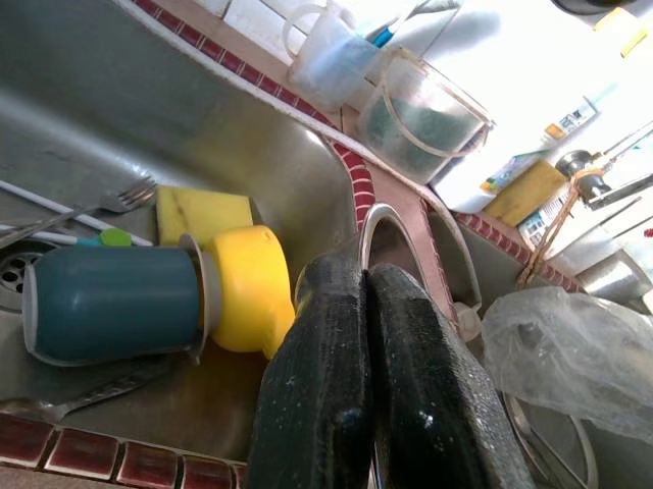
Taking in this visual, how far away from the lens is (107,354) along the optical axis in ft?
0.860

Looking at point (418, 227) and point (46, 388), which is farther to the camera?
point (418, 227)

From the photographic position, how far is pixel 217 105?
1.226ft

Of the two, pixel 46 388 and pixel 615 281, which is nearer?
pixel 46 388

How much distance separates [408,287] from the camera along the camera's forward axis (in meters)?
0.079

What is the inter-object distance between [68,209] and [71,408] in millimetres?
173

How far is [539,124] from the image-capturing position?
0.389 m

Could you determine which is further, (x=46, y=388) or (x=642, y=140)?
(x=642, y=140)

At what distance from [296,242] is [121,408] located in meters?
0.199

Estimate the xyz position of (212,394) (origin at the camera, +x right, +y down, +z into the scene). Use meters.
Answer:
(-0.093, 0.121, 0.326)

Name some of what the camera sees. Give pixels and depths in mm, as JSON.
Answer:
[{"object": "yellow cup", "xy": [251, 285], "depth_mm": 300}, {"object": "blue cup", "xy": [113, 303], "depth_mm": 256}, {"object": "yellow sponge", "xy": [199, 213], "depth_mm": 398}, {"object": "fork", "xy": [82, 209], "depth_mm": 358}]

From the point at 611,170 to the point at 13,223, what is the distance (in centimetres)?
63.3

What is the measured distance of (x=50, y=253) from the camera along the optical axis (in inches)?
10.33

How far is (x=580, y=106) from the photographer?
0.378m

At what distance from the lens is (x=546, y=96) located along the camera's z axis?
38.2cm

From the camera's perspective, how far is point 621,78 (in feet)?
1.214

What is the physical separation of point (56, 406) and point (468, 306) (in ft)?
1.502

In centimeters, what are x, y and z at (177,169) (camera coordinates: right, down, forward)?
(-15.6, -7.6, 42.0)
